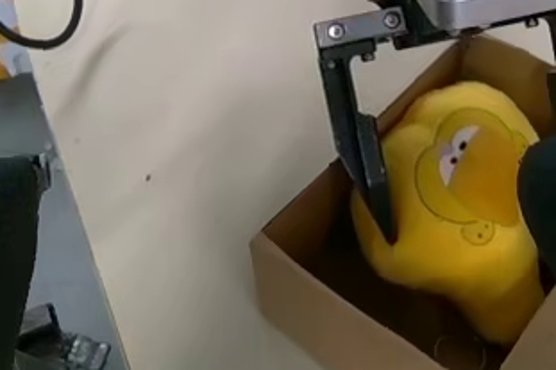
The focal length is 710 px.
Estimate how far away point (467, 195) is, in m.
0.25
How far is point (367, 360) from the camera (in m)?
0.25
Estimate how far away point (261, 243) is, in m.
0.26
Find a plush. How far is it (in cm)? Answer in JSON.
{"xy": [460, 179], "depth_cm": 25.2}
